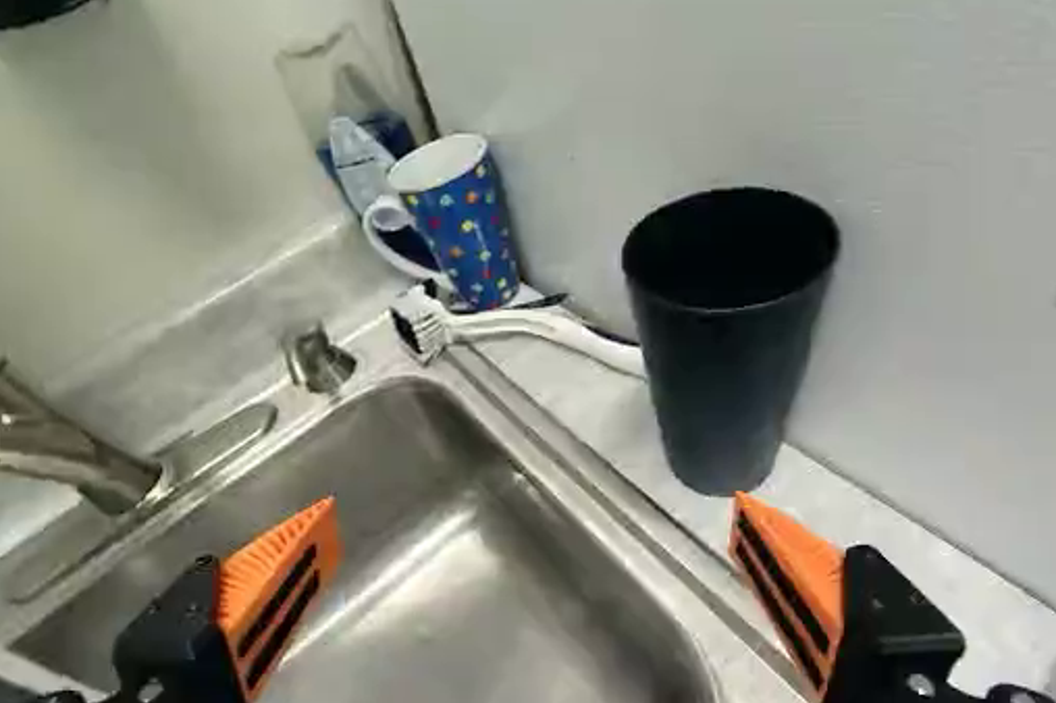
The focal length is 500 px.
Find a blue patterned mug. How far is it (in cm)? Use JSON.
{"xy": [443, 181], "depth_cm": 39.2}
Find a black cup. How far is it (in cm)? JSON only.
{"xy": [726, 269], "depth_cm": 25.9}
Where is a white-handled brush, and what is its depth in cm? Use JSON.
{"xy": [425, 327], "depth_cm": 44.9}
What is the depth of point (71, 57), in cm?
36.2
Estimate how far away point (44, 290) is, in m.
0.42
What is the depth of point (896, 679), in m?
0.10
